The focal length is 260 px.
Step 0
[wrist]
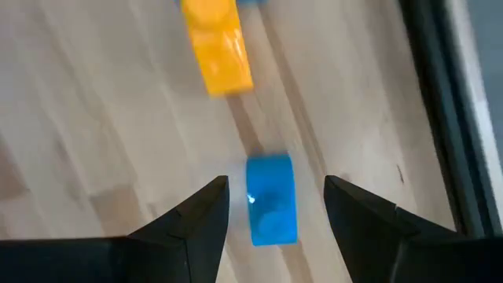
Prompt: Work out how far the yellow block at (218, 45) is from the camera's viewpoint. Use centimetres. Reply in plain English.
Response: 15.5 centimeters from the camera.

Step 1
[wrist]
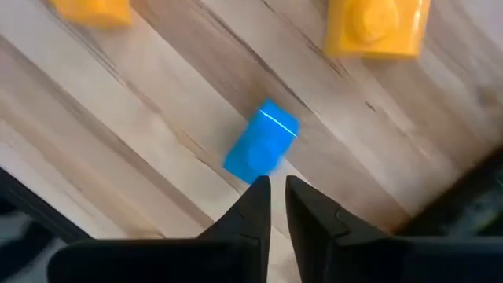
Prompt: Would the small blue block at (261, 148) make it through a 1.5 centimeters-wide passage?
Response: no

